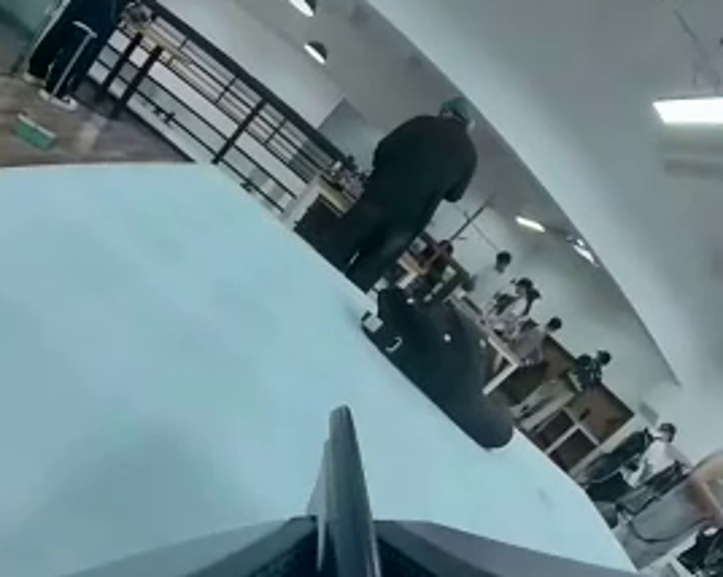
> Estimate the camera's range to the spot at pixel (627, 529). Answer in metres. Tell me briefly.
1.98 m.
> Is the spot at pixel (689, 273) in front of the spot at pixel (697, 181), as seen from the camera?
no
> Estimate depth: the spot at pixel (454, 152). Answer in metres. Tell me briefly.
2.48 m from the camera.
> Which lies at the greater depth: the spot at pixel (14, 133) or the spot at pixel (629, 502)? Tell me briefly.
Looks like the spot at pixel (629, 502).
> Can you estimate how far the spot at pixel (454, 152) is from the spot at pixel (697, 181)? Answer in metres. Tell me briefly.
Straight line: 3.34 m.
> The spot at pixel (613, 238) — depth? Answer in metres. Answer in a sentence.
Its depth is about 4.26 m.
